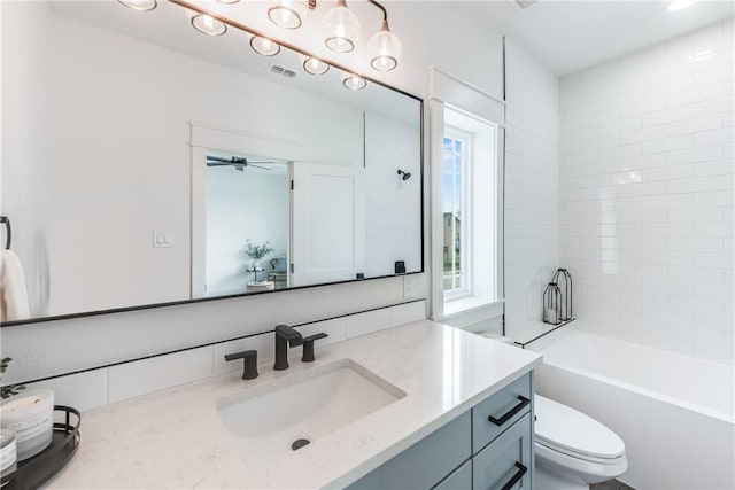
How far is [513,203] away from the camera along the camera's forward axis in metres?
2.13

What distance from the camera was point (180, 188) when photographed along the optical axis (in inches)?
34.2

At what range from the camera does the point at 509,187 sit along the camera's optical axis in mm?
2090

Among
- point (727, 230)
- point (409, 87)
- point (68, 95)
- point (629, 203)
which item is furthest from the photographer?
point (629, 203)

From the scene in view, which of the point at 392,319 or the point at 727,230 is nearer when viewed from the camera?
the point at 392,319

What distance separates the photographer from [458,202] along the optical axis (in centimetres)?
217

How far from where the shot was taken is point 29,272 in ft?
2.26

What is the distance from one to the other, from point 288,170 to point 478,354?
3.11ft

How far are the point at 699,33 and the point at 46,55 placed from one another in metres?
3.38

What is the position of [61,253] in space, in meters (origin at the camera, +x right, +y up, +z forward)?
(-0.74, -0.02, 0.73)

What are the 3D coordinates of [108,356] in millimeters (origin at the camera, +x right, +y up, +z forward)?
(-674, -290, 779)

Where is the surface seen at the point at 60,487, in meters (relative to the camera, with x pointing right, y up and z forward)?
(-0.52, -0.41, 0.51)

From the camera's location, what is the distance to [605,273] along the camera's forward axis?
95.3 inches

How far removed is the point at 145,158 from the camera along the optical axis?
814 mm

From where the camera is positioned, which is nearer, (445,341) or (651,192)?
(445,341)

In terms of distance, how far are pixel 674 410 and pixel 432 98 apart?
6.42 feet

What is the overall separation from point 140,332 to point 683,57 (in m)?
3.41

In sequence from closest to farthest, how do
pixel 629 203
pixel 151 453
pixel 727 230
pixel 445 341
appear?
pixel 151 453 < pixel 445 341 < pixel 727 230 < pixel 629 203

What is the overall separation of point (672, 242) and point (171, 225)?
2.99 meters

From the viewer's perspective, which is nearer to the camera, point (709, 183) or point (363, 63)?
point (363, 63)

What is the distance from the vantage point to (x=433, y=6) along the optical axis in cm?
157

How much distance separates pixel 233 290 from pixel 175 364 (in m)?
0.25

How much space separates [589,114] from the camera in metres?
2.47
